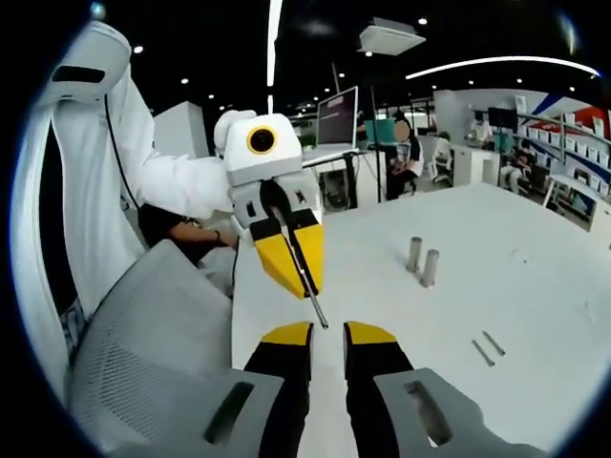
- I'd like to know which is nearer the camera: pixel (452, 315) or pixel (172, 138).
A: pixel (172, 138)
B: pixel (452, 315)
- B
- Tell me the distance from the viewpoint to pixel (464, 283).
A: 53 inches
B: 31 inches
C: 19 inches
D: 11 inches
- D
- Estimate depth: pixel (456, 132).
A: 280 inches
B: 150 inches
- B
